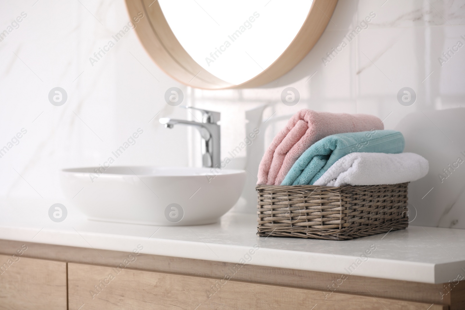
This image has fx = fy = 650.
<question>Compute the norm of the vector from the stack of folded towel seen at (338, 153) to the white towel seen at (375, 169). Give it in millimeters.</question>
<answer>84 millimeters.</answer>
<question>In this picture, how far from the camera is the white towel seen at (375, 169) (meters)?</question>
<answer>1.331 meters.</answer>
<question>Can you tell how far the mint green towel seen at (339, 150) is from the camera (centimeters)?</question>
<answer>131.8 centimeters.</answer>
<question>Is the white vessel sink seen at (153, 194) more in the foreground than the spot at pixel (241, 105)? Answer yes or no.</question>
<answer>Yes.</answer>
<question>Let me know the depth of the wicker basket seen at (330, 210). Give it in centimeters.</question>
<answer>132.1 centimeters.</answer>
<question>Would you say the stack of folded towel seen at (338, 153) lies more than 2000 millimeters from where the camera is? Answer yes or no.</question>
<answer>No.</answer>
